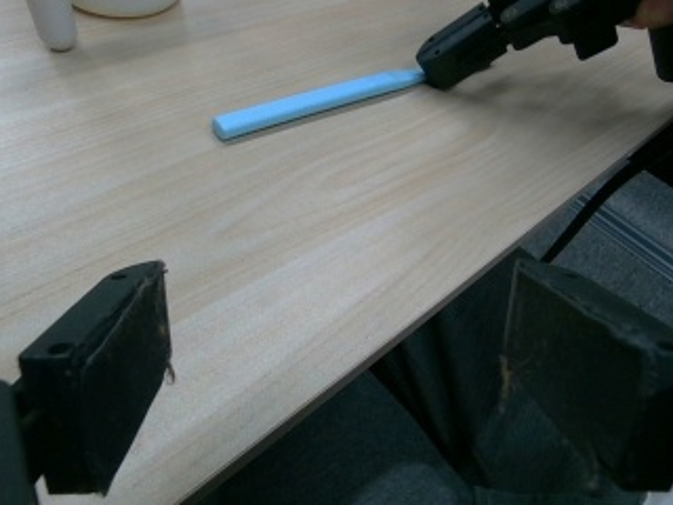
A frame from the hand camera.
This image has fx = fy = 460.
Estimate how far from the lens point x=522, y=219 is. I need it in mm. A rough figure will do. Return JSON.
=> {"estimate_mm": 210}
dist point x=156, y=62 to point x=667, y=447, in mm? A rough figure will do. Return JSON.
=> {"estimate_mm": 242}
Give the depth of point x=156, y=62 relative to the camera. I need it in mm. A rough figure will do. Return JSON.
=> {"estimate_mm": 224}
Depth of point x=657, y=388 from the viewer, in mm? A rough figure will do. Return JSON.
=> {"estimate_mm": 64}
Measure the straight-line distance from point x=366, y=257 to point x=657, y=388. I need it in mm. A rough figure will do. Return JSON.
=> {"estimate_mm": 117}
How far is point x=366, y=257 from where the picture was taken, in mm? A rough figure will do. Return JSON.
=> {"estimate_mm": 176}
